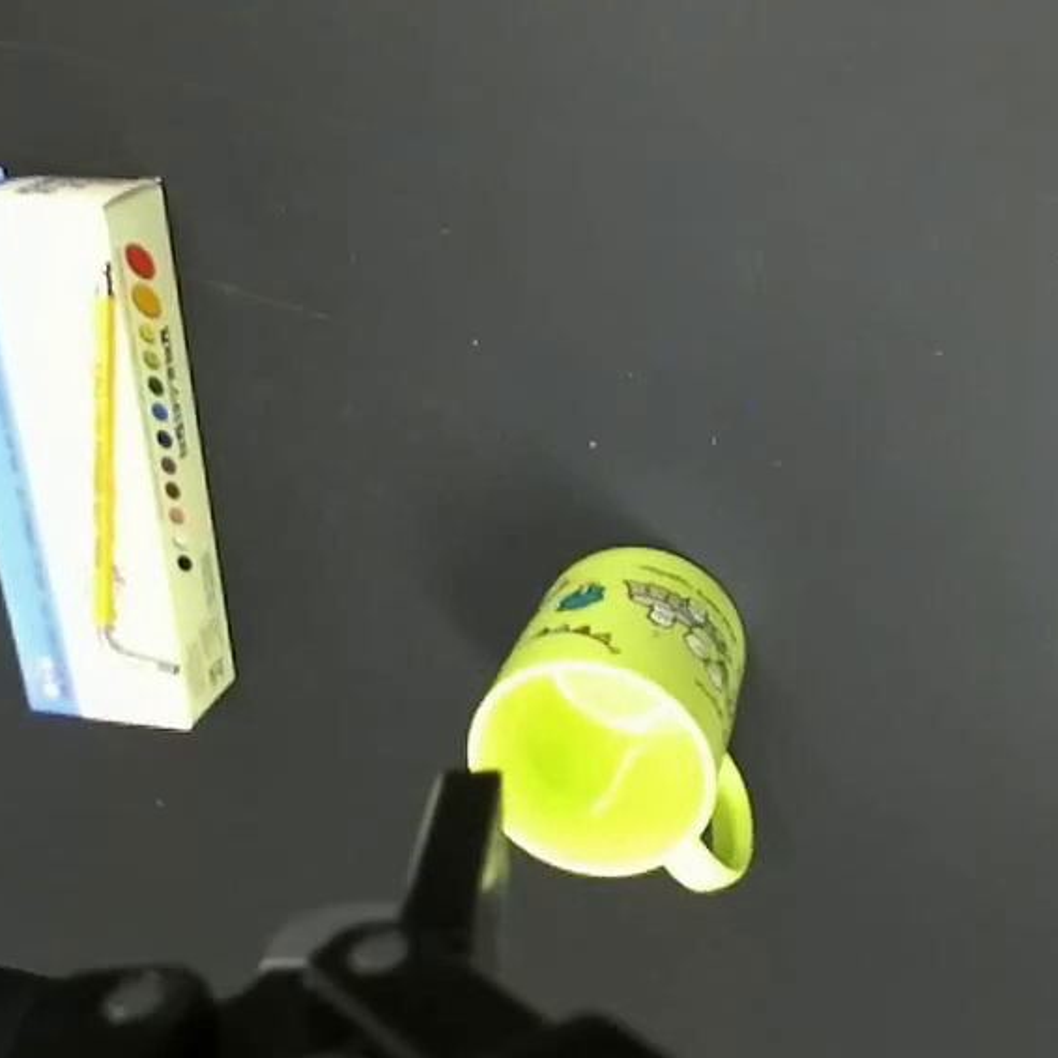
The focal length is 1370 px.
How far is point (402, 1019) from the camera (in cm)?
10.6
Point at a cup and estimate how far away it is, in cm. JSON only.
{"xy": [604, 716], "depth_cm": 52.0}
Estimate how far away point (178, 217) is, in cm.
50.4
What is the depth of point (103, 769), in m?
0.640
